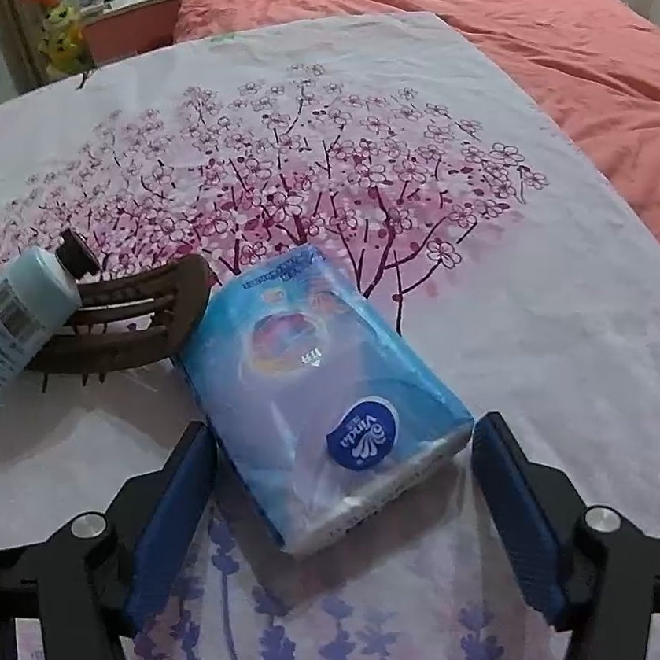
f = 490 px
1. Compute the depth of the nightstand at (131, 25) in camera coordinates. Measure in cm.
150.0 centimeters
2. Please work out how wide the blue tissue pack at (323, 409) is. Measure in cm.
5.1 centimeters
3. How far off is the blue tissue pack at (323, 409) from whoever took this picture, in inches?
4.3 inches
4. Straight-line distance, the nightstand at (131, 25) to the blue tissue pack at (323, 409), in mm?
1947 millimeters
